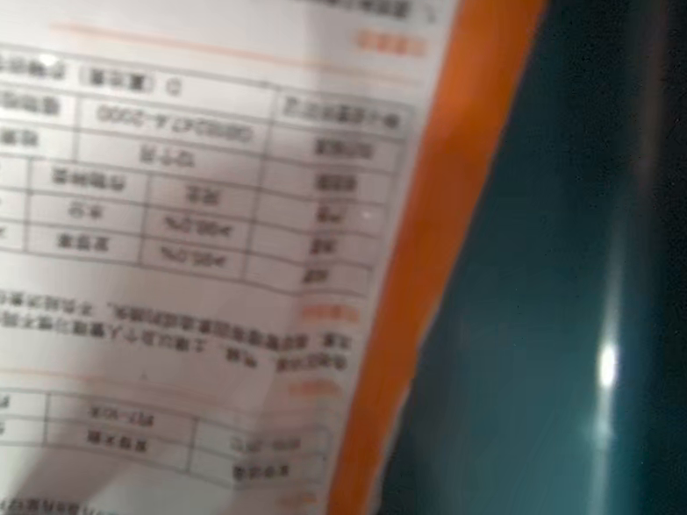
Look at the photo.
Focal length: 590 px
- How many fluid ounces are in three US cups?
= Three US cups hold 24 US fluid ounces.
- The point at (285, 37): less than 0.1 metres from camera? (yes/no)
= Yes
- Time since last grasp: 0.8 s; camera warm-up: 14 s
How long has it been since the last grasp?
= 0.8 s
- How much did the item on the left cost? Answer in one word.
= Unknown
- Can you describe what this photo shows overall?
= A blurry close-up shows a white printed sheet or packet with an orange edge, its Chinese text and tables upside down. To its right is a dark teal, shiny surface with a bright streak of reflected light.
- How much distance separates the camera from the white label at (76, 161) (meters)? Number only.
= 0.066
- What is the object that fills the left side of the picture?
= It is a white sheet or packet with an orange edge, printed with upside-down Chinese text and tables.
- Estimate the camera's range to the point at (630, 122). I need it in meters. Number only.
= 0.096
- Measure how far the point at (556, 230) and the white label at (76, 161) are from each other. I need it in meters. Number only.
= 0.070
